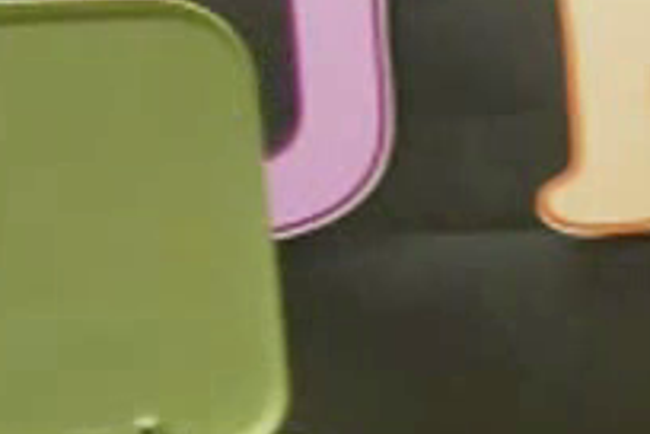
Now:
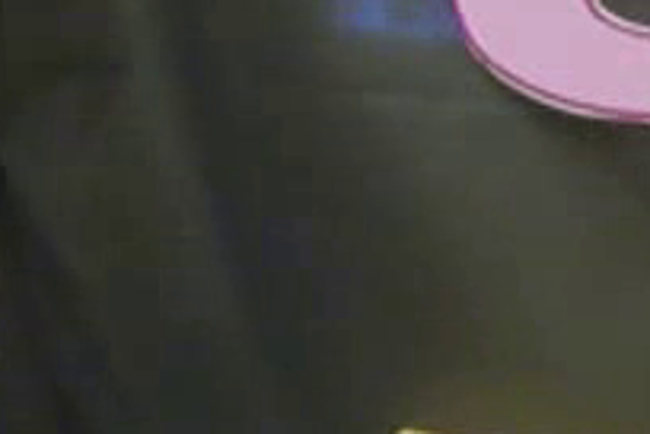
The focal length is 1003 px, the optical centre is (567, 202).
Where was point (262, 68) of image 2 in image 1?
out of view
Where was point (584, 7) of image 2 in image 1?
hidden
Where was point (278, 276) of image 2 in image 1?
out of view
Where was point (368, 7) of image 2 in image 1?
out of view
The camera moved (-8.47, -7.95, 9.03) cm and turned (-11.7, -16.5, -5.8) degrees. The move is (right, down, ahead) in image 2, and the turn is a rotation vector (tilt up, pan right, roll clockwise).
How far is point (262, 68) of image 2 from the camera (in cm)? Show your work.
Match in image 1: out of view, so can't triangulate
Depth by eye ~ 72.9 cm
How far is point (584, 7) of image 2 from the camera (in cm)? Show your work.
Match in image 1: hidden, so can't triangulate
Depth by eye ~ 63.7 cm
